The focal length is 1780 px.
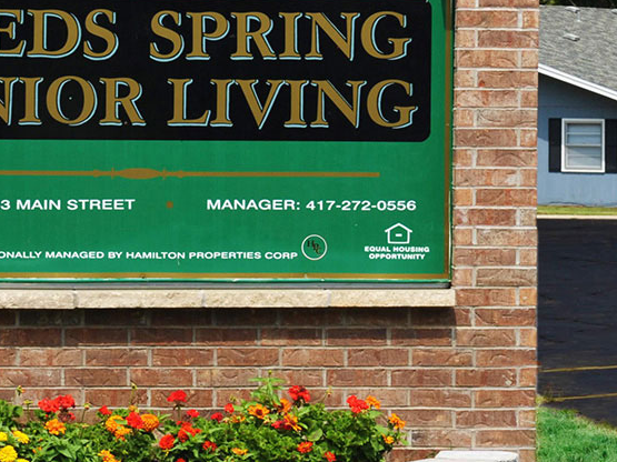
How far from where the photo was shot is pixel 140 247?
9.18m

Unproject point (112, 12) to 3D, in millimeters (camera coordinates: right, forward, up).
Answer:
(-984, 9169, 1107)

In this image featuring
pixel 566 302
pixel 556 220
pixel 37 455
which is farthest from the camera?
pixel 556 220

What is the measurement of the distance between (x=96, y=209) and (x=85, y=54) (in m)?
0.78

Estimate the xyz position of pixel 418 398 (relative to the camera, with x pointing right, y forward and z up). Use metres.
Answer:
(0.56, 9.07, -0.85)

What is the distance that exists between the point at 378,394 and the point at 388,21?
1.92 m

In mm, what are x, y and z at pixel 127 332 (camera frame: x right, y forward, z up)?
(-906, 9118, -513)

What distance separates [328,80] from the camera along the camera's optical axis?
913 cm

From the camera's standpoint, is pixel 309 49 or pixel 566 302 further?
pixel 566 302

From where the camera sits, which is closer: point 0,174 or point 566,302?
point 0,174

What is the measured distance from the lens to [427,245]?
9147mm

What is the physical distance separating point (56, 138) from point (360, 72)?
1.58 m

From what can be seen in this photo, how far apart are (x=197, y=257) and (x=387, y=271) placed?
969 mm

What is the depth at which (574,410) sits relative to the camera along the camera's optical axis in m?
12.7

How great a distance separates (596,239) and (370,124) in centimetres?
2473

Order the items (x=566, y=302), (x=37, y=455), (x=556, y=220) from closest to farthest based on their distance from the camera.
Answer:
(x=37, y=455), (x=566, y=302), (x=556, y=220)

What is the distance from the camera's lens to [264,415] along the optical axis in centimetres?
873

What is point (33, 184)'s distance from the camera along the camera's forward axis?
9.23m

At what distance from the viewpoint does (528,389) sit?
9.04 metres

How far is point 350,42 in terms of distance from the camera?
916cm

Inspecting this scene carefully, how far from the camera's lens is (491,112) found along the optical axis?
8.98 m

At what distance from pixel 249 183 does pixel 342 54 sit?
2.68 ft

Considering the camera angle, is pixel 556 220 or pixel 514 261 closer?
pixel 514 261
